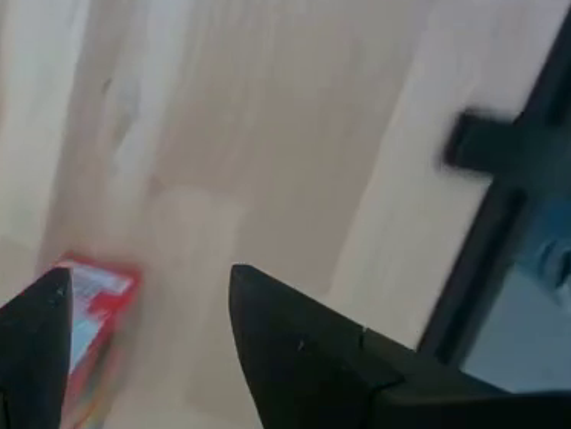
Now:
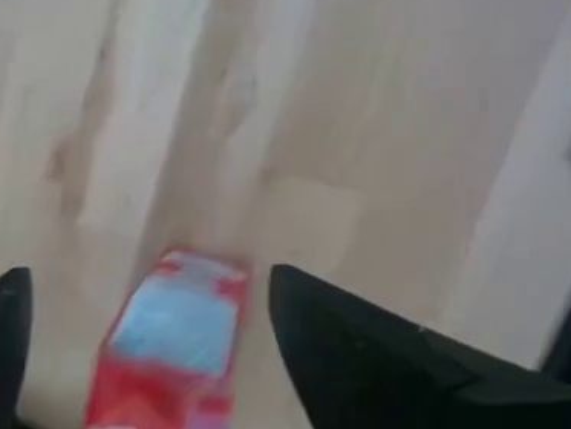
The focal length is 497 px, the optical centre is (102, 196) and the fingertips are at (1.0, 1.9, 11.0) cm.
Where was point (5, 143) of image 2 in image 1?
out of view
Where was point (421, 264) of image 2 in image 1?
[301, 266]
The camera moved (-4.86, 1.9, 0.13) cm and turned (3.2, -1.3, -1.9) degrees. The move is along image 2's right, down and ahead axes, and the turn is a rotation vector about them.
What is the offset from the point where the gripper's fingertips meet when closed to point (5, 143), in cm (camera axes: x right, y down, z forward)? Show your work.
In image 1: out of view, so can't triangulate
Depth: about 27.3 cm
Right of the camera = (x - centre x) * depth / focal length = (5 - 102) * 27.3 / 497 = -5.3 cm
Down from the camera = (y - centre y) * depth / focal length = (143 - 196) * 27.3 / 497 = -2.9 cm
Offset = (right, down, depth) - fingertips = (-5.3, -2.9, 27.3) - (1.0, 1.9, 11.0) = (-6.3, -4.8, 16.3) cm
If I closed now, would that point be between the fingertips? no
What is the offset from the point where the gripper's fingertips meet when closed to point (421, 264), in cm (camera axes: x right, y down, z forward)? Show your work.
In image 1: (301, 266)
Lens distortion: small
Without the rotation = (301, 266) rotated by (-3.2, 1.3, 1.9) degrees = (313, 302)
Shift in x = 313 - 421 = -108 px
Pixels from centre = 313 - 102 = 211 px
Depth = (focal length * move right - pixels from centre * move ahead) / shift = (497 * (-4.86) - 211 * 0.13) / (-108) = (-2415.42 - 27.43) / (-108) = -2442.85 / (-108) = 22.6 cm
Right of the camera: about 14.7 cm
Down from the camera: about 3.1 cm
Offset = (right, down, depth) - fingertips = (14.7, 3.1, 22.6) - (1.0, 1.9, 11.0) = (13.7, 1.2, 11.6) cm
If I closed now, would that point be between the fingertips? no
